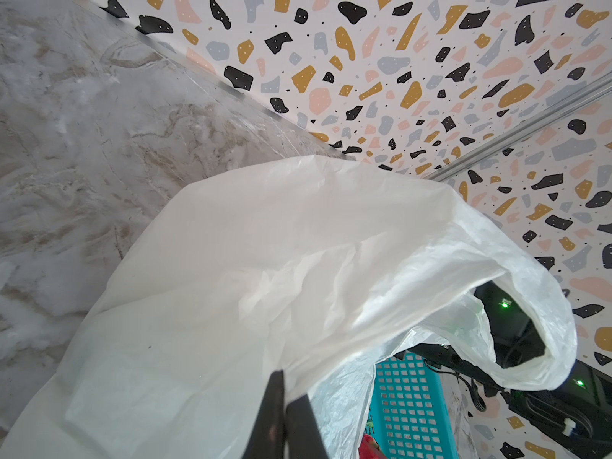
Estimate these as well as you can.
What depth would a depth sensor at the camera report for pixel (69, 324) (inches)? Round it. 9
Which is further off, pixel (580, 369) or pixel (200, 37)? pixel (200, 37)
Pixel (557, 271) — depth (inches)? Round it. 26
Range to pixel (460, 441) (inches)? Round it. 24
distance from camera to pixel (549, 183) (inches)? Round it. 27
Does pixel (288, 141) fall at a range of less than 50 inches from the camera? yep
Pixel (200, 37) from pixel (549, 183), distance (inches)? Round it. 33
